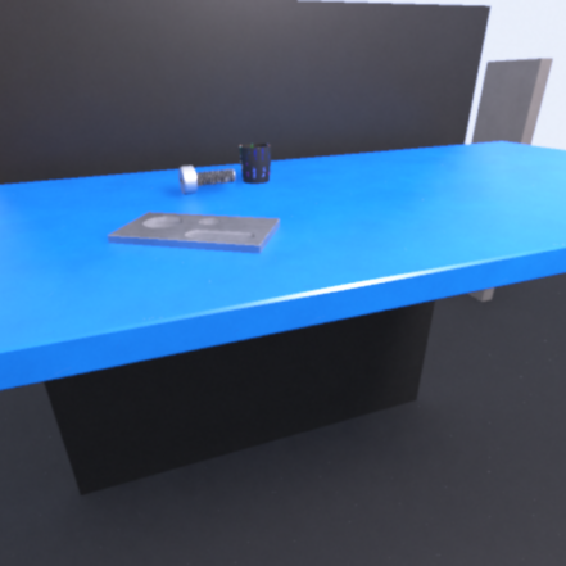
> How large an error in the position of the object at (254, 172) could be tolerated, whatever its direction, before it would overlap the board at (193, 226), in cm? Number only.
19.9
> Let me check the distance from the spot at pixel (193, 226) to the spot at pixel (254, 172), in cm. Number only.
24.4
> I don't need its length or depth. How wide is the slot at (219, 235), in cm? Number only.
2.6
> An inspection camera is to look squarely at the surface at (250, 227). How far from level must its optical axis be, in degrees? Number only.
88
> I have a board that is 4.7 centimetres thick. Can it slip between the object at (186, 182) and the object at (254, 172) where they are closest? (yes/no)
No.
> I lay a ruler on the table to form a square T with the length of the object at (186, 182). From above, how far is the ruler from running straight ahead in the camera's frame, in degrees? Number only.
26
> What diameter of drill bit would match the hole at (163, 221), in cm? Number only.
4.2
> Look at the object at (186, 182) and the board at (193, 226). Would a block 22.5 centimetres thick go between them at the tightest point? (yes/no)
No.
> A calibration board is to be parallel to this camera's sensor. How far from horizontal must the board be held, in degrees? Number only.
65
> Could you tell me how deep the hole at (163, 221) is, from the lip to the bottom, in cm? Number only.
0.5
